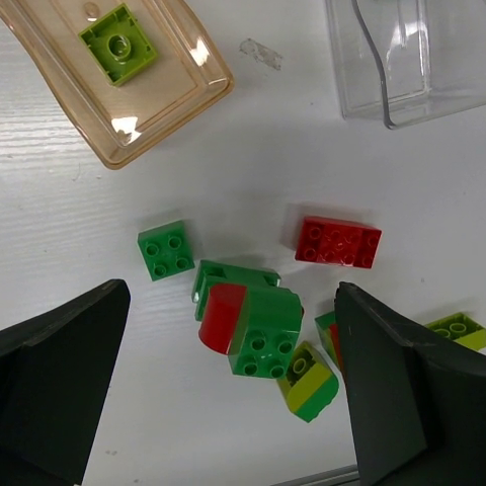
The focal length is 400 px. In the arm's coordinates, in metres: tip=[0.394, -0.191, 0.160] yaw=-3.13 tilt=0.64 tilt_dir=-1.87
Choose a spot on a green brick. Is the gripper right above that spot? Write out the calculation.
Green brick: at (163, 245)
Going straight down, the gripper lands at: (189, 214)
Offset right in the picture ≈ -0.019 m
Offset up in the picture ≈ -0.017 m
Picture right, in the arm's axes = (cos(yaw), sin(yaw)) = (cos(-3.13), sin(-3.13)) = (-1.000, -0.012)
Picture up, in the arm's axes = (-sin(yaw), cos(yaw)) = (0.012, -1.000)
Move = offset right * picture right + offset up * picture up = -0.019 * (-1.000, -0.012) + (-0.017) * (0.012, -1.000) = (0.019, 0.017) m
Target = tip + move = (0.394, -0.191) + (0.019, 0.017) = (0.413, -0.174) m
Distance to move = sqrt(0.019^2 + 0.017^2) = 0.025 m
Lined up (within 0.02 m)? 0.025 >= 0.02, so no
